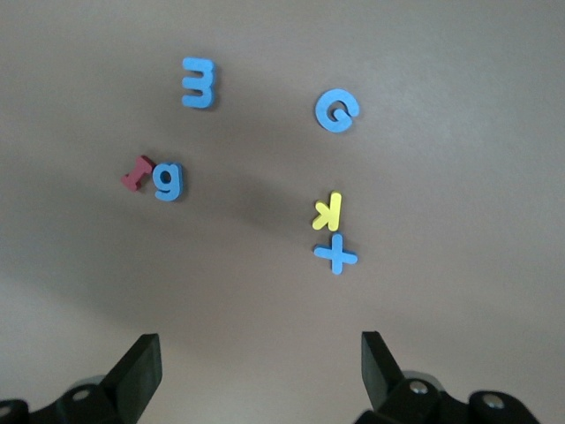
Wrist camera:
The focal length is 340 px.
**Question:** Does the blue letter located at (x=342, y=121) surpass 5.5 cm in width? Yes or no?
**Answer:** No.

